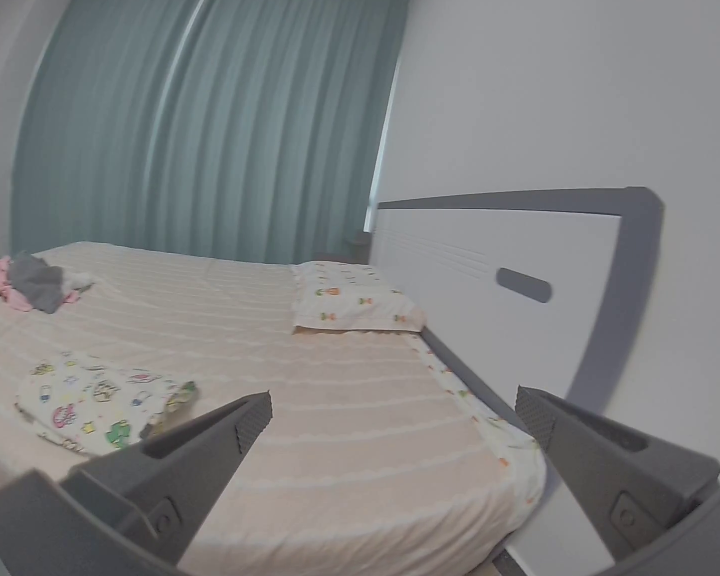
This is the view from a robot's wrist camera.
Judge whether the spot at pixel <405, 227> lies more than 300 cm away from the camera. No.
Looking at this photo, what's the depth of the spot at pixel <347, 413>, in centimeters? Roughly 45.2 cm.
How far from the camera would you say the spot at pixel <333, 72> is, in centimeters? Roughly 151.4 cm.
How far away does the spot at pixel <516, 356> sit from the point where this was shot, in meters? Roughly 0.444 m.
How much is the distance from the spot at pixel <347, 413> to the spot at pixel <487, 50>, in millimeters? Roughly 1076 mm.
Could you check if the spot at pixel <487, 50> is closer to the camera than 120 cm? Yes.
